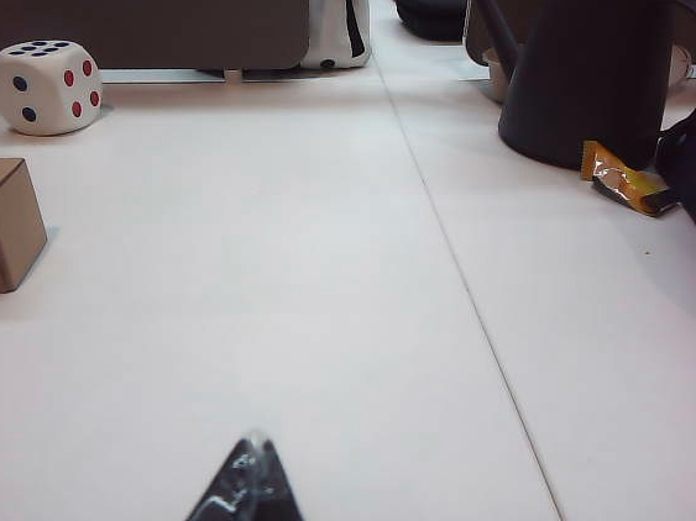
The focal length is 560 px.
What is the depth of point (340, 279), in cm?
37.4
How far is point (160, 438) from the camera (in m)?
0.266
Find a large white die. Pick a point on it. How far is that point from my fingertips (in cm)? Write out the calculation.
Where the fingertips would meet: at (255, 441), depth ≈ 9.6 cm
Large white die: at (46, 83), depth ≈ 55.9 cm
Ahead = object depth − fingertip depth = 55.9 − 9.6 = 46.3 cm
Right of the fingertips ≈ -24.9 cm
Down from the fingertips ≈ -17.5 cm
Distance = √(ahead² + right² + down²) = √(46.3² + (-24.9)² + (-17.5)²) = 55.4 cm
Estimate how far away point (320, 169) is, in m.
0.520
